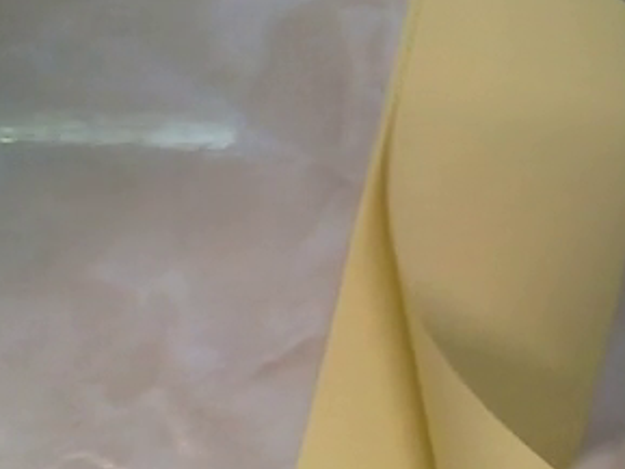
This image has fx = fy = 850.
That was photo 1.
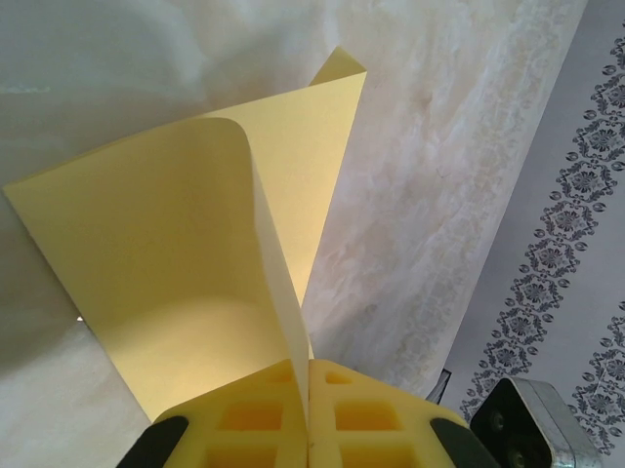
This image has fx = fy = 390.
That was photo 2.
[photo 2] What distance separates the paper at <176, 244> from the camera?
93 millimeters

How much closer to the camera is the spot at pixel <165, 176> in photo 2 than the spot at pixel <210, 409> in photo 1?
68 millimeters

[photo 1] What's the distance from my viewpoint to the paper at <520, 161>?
193 millimeters

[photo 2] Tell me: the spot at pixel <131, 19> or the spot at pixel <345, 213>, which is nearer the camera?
The spot at pixel <131, 19>

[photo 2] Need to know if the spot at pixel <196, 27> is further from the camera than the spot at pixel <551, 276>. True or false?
False

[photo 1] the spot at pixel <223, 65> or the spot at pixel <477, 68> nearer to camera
The spot at pixel <223, 65>

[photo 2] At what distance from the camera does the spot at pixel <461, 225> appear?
341 millimeters

